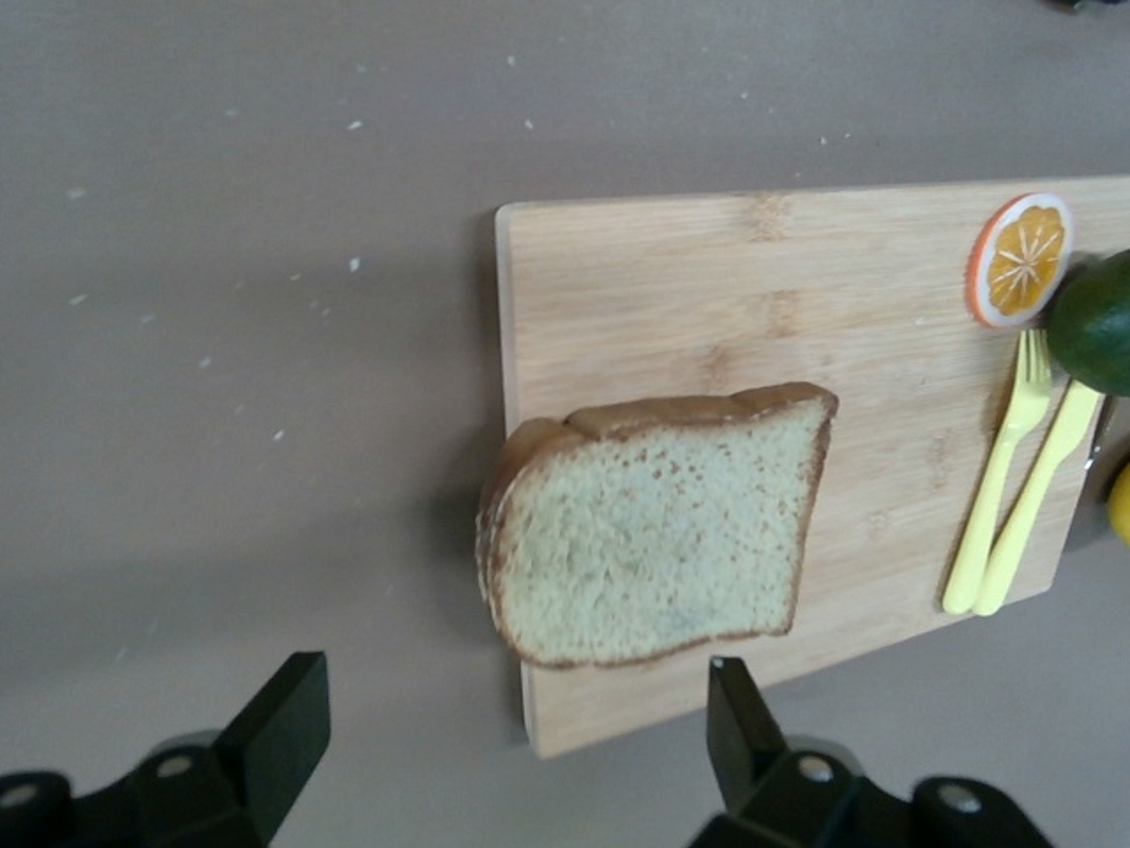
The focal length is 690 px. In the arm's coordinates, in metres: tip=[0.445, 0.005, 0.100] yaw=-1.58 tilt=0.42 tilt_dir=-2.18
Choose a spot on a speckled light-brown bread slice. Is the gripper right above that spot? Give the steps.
Speckled light-brown bread slice: pixel (657, 523)
Going straight down, the gripper lands at: (437, 493)
Error right in the image ≈ 0.076 m
Error up in the image ≈ -0.012 m
Image right, in the arm's axes = (cos(yaw), sin(yaw)) = (cos(-1.58), sin(-1.58)) = (-0.009, -1.000)
Image up, in the arm's axes = (-sin(yaw), cos(yaw)) = (1.000, -0.009)
Move = error right × image right + error up × image up = 0.076 × (-0.009, -1.000) + (-0.012) × (1.000, -0.009) = (-0.013, -0.076) m
New position = tip + move = (0.445, 0.005) + (-0.013, -0.076) = (0.432, -0.071) m
Length of the move = √((-0.013)² + (-0.076)²) = 0.077 m
Lined up (within 0.02 m)? 0.077 ≥ 0.02, so no
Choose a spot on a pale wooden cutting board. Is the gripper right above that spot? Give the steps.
Pale wooden cutting board: pixel (742, 354)
Going straight down, the gripper lands at: (437, 493)
Error right in the image ≈ 0.120 m
Error up in the image ≈ 0.046 m
Image right, in the arm's axes = (cos(yaw), sin(yaw)) = (cos(-1.58), sin(-1.58)) = (-0.009, -1.000)
Image up, in the arm's axes = (-sin(yaw), cos(yaw)) = (1.000, -0.009)
Move = error right × image right + error up × image up = 0.120 × (-0.009, -1.000) + 0.046 × (1.000, -0.009) = (0.045, -0.120) m
New position = tip + move = (0.445, 0.005) + (0.045, -0.120) = (0.490, -0.115) m
Length of the move = √(0.045² + (-0.120)²) = 0.128 m
Lined up (within 0.02 m)? 0.128 ≥ 0.02, so no
